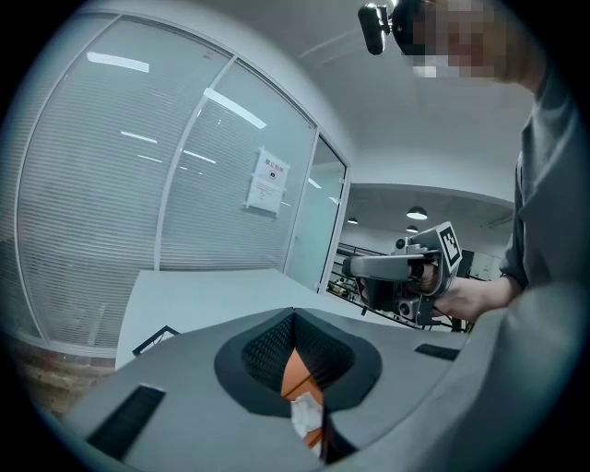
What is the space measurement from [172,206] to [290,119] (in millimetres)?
1236

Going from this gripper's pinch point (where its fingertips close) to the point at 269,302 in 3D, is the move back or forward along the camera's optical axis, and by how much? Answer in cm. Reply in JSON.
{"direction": "forward", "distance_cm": 56.9}

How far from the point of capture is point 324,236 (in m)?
2.02

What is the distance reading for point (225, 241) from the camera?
3.065 ft

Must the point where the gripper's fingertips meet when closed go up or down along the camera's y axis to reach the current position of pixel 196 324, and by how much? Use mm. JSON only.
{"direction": "down", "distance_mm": 266}

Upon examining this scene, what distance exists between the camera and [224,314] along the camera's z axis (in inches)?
19.40

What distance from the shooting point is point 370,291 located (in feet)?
0.61

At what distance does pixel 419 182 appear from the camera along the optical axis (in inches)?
58.82

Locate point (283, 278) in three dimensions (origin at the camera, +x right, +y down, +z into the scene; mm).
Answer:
(-85, 346, 1069)

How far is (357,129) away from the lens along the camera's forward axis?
2.03 metres

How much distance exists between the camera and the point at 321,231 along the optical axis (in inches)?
76.05

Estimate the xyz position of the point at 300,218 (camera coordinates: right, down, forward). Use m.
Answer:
(0.060, -0.176, 1.410)

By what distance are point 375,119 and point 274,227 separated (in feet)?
9.21

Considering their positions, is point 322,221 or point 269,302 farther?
point 322,221

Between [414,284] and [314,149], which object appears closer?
[414,284]

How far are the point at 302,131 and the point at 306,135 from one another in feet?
0.22

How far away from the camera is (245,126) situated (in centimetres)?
84.2

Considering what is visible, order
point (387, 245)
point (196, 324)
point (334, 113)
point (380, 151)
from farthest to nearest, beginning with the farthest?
point (387, 245), point (380, 151), point (334, 113), point (196, 324)

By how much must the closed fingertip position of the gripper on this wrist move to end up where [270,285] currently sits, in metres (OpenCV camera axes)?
(-0.166, 0.282, 0.783)

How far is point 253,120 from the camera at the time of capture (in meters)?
0.86

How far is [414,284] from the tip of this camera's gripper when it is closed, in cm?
17.7

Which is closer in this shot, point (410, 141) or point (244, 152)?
point (244, 152)

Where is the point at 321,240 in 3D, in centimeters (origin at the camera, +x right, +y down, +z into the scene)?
(38.9, 7.1, 197.2)

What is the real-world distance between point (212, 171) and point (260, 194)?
1.284 ft

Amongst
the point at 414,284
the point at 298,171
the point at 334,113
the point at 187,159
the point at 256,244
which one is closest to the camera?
the point at 414,284

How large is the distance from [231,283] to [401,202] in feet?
18.23

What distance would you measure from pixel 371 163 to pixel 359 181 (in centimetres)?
37.9
